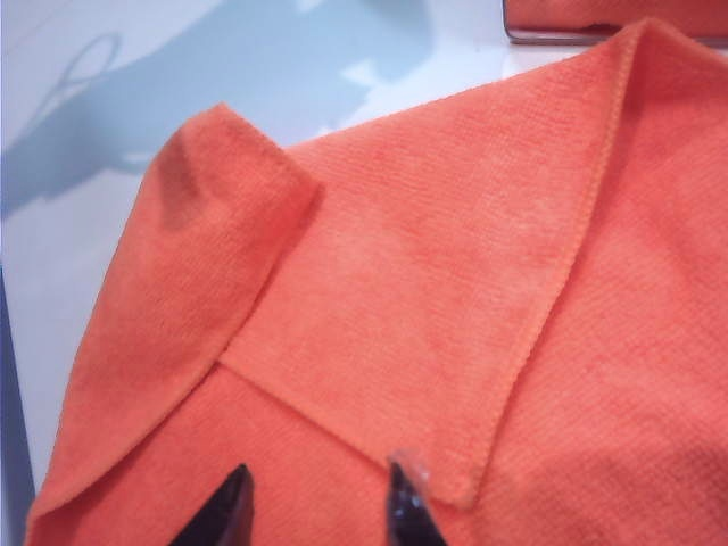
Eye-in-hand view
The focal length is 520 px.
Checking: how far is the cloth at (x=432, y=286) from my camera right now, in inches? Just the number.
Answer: 6.6
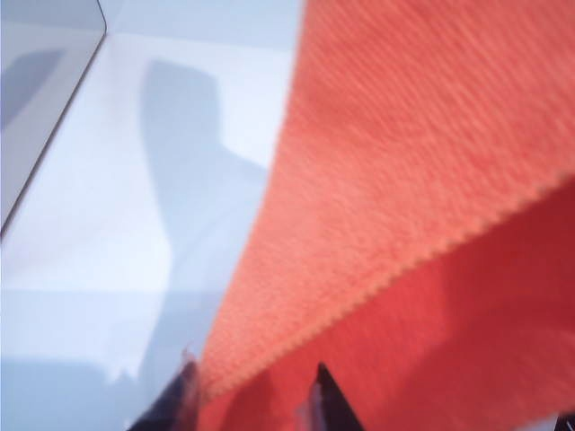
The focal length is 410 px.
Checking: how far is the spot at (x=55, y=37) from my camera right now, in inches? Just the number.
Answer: 8.7
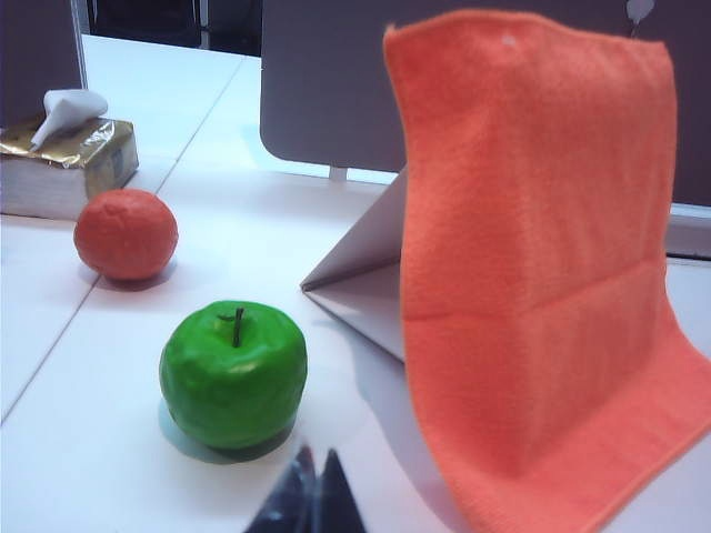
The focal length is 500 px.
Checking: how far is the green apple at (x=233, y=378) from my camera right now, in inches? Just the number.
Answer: 10.0
